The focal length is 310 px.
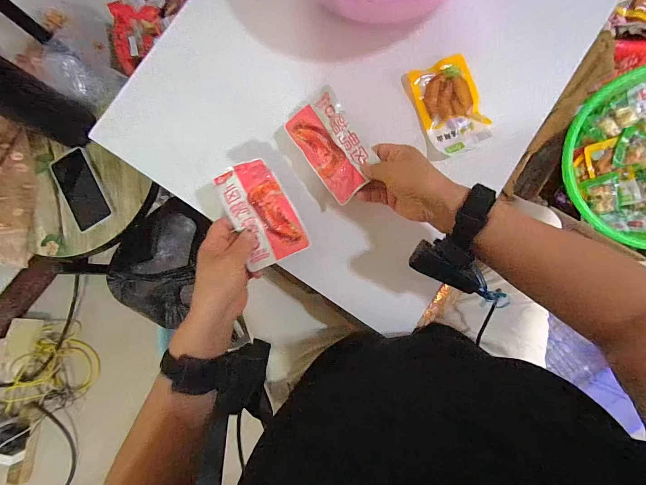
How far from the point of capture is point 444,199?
1.027 feet

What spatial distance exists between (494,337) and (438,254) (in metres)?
0.228

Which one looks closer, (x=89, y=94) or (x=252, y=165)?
(x=252, y=165)

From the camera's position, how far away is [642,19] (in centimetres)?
55.7

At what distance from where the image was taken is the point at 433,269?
0.327 metres

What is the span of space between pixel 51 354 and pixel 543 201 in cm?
140.4

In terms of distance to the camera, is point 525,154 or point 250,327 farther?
point 250,327

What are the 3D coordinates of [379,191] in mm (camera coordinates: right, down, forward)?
(69, -62, 379)

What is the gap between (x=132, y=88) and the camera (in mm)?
471

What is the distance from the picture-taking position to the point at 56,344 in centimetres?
95.7

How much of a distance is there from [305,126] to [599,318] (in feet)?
1.197

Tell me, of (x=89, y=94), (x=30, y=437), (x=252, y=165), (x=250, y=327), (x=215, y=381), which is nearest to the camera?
(x=215, y=381)

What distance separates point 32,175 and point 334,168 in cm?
63.5

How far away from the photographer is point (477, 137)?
16.30 inches

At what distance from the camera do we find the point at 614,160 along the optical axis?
2.085ft

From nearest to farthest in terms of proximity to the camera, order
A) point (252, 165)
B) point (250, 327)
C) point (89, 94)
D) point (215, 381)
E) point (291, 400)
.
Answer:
point (215, 381) → point (252, 165) → point (291, 400) → point (250, 327) → point (89, 94)

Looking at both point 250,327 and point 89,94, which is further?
point 89,94

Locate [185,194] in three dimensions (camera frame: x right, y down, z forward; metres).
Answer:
(-0.199, -0.070, 0.451)

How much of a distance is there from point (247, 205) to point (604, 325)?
36.8cm

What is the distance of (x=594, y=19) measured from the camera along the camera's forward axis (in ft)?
1.371

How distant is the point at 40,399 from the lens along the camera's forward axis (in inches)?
36.52

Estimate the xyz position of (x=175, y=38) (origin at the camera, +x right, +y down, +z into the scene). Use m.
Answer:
(-0.226, -0.312, 0.478)

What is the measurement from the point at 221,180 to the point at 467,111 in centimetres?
33.8
